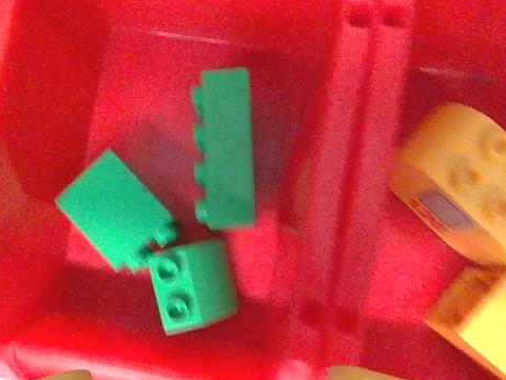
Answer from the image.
Input: Poking the green lego near [107, 203] so it moves away from the image's vertical centre line: left or right side?
(A) right
(B) left
Output: A
Input: Pushing the yellow brick near [461, 173] in a straight line until it touches the green lego near [107, 203]: which way does the yellow brick near [461, 173] travel in the camera's view, right or left?
(A) left
(B) right
Output: A
Input: To make the green brick near [222, 134] bump the yellow brick near [461, 173] by a sideways shove, should the shove go rightward or leftward, as the camera sees it?
(A) leftward
(B) rightward
Output: B
Input: Suppose a haze effect is added that grows stronger toward the top of the picture; which of the green brick near [222, 134] or the green lego near [107, 203] looks hazier?
(A) the green lego
(B) the green brick
Output: B
